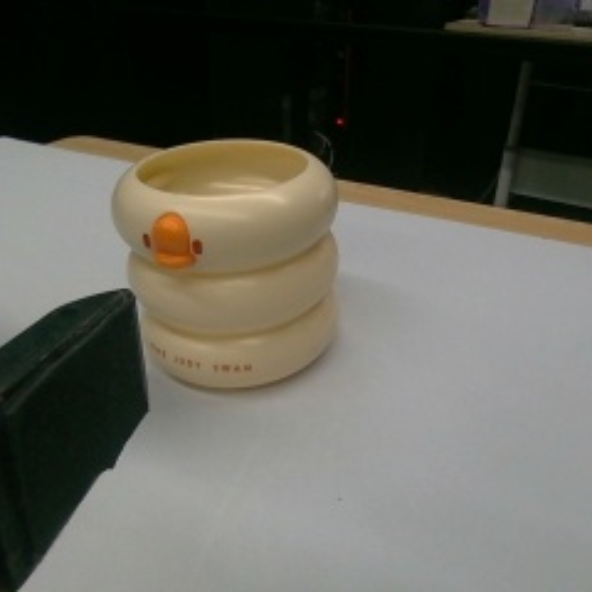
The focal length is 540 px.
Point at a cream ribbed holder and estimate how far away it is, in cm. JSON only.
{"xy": [225, 203], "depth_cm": 21.1}
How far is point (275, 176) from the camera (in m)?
0.28
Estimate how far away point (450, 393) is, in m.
0.26
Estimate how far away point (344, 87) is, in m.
2.02
